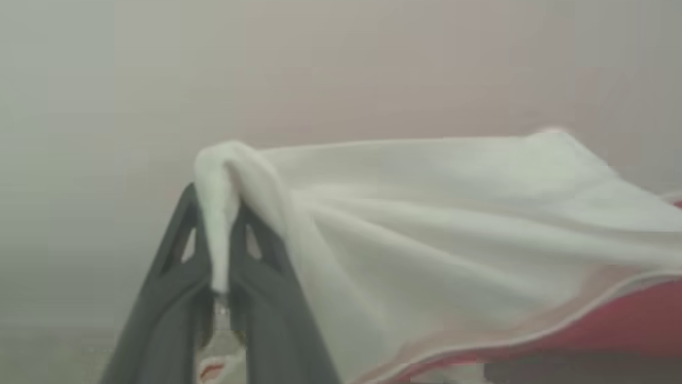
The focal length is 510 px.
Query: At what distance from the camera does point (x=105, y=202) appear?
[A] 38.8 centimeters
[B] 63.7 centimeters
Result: A
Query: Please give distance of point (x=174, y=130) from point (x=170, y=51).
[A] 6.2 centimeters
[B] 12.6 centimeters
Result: A
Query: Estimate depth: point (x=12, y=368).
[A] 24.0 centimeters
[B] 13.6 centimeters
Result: A
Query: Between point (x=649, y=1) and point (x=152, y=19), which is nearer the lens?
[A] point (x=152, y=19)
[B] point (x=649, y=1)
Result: A
